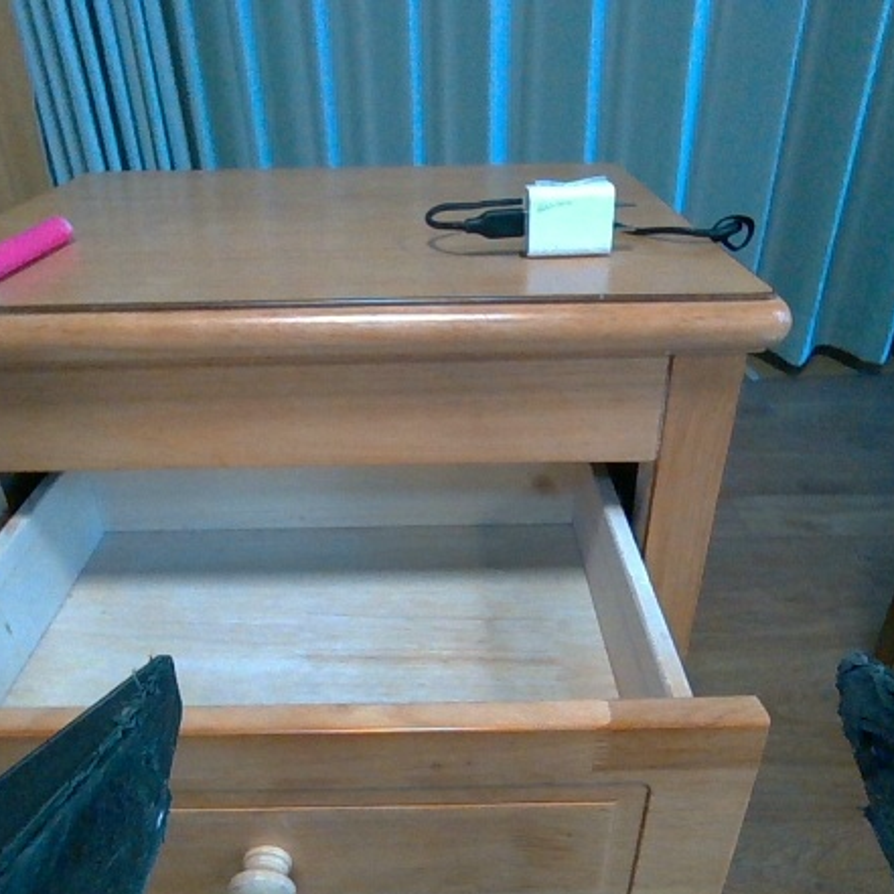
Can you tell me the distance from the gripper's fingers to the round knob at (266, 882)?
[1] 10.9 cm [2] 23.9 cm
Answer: 2
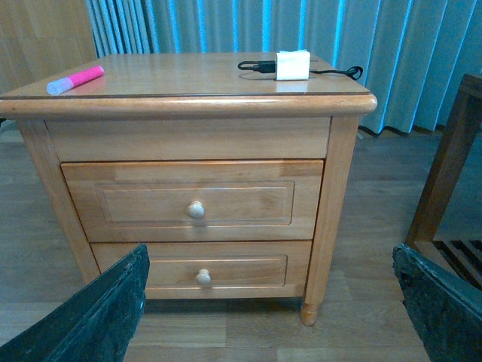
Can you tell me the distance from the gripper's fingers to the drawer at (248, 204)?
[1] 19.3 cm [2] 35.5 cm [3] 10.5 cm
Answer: 2
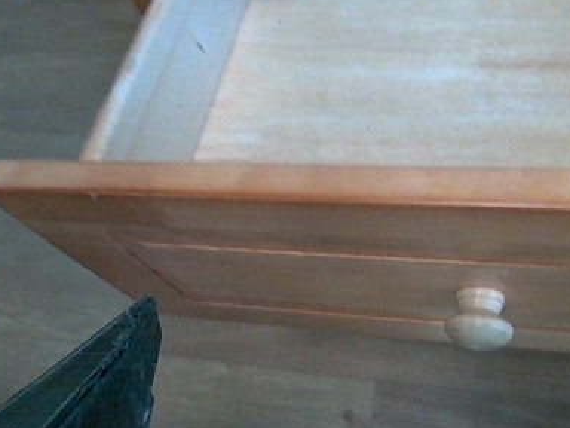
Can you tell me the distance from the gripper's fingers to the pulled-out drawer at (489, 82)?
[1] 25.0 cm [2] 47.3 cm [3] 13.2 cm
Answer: 1
